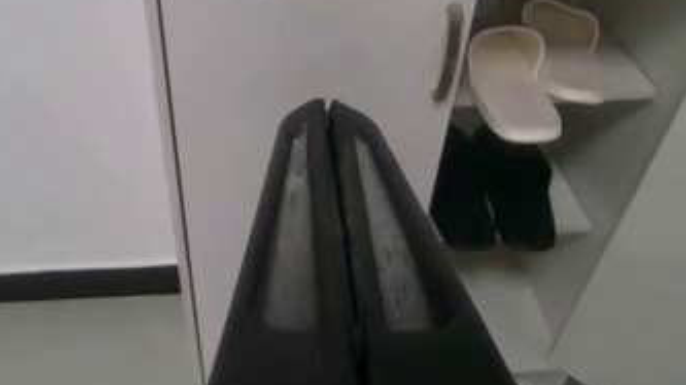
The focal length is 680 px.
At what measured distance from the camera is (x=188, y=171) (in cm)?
58.7

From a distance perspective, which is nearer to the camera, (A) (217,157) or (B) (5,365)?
(A) (217,157)

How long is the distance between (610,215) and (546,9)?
251mm

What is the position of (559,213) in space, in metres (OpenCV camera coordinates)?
(0.270, 0.025, 0.891)

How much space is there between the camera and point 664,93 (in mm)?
709

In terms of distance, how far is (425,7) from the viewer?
0.520 metres

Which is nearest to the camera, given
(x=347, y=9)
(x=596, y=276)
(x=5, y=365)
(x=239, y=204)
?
(x=347, y=9)

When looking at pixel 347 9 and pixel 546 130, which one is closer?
pixel 347 9

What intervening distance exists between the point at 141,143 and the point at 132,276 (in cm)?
28.7

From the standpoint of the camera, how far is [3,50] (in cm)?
78.0

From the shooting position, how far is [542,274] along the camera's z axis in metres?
1.008

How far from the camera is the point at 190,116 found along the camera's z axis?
1.785 feet

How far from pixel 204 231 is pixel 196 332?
0.177m

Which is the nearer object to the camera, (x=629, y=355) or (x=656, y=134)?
(x=656, y=134)

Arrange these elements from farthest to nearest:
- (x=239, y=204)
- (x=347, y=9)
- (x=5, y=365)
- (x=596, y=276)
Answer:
(x=5, y=365)
(x=596, y=276)
(x=239, y=204)
(x=347, y=9)

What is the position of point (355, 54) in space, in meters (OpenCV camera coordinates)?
(0.009, -0.110, 0.536)

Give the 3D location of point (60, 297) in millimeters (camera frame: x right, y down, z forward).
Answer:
(-476, 177, 1107)

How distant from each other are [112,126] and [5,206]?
8.96 inches

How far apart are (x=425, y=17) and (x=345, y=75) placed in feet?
0.254

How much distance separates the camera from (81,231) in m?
1.019

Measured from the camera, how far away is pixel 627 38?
2.530 feet

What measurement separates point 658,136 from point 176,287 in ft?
2.495

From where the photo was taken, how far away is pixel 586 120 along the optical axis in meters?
0.866
